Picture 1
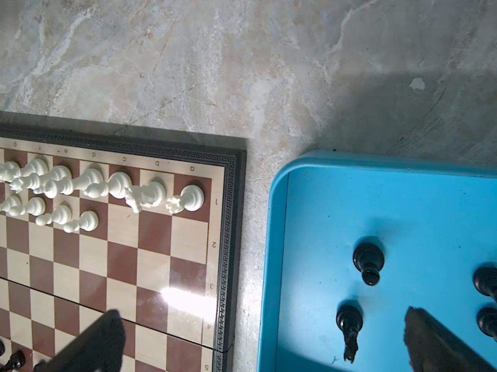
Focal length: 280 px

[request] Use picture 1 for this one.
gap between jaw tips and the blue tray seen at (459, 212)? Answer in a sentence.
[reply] Distance is 0.148 m.
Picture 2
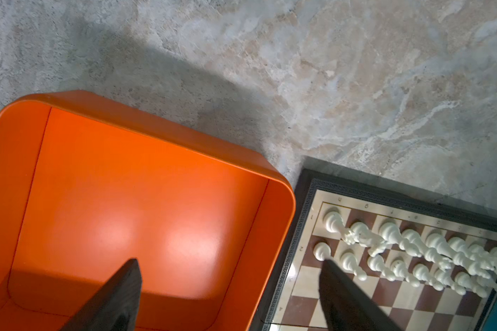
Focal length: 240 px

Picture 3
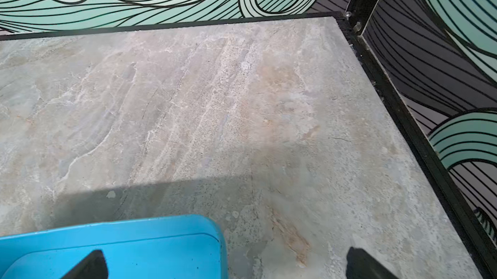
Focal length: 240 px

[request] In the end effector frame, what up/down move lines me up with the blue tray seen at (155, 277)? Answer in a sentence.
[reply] It's 0.104 m down.
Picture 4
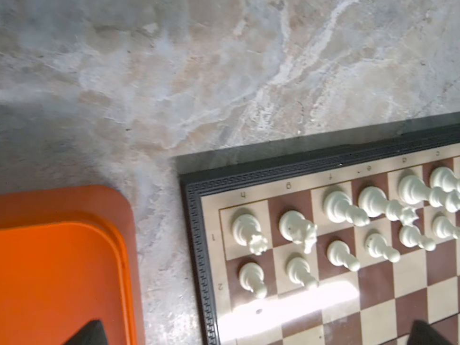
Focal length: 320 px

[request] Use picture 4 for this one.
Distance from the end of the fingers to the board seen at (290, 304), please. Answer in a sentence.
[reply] The gap is 0.134 m.
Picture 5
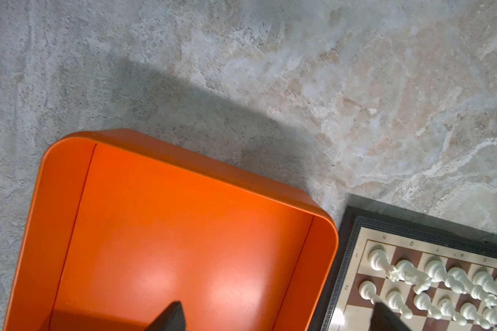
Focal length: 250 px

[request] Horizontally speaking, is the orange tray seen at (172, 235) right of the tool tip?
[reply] No
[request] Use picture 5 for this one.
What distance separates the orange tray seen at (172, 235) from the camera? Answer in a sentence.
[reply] The depth is 0.207 m.
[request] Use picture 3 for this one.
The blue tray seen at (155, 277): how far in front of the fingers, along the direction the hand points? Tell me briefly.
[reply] Looks like 0.062 m.
